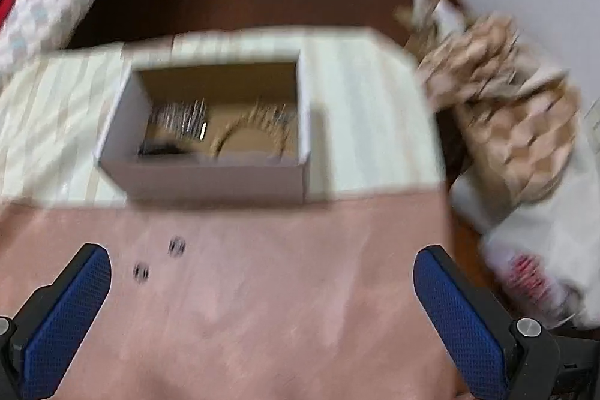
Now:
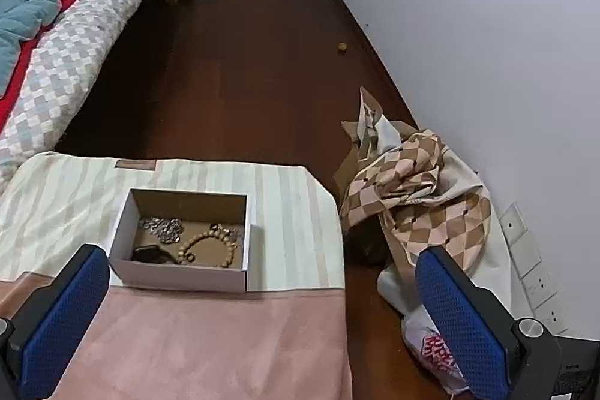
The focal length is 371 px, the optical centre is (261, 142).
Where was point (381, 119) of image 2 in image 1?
[441, 4]
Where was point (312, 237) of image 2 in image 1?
[392, 118]
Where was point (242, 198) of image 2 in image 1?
[290, 67]
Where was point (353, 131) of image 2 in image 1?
[407, 20]
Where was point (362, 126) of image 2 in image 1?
[419, 14]
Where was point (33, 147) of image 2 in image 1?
[28, 55]
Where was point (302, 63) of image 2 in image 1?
out of view
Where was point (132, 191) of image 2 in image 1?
[139, 73]
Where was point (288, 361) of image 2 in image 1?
[374, 302]
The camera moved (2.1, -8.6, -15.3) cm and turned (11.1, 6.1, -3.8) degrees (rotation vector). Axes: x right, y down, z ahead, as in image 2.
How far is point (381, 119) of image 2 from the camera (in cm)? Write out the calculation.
Same point in image 1: (441, 4)
Lens distortion: too large to triangulate
Depth ≈ 107.7 cm
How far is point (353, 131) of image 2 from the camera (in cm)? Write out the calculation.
Same point in image 1: (407, 20)
Lens distortion: too large to triangulate
Depth ≈ 110.6 cm
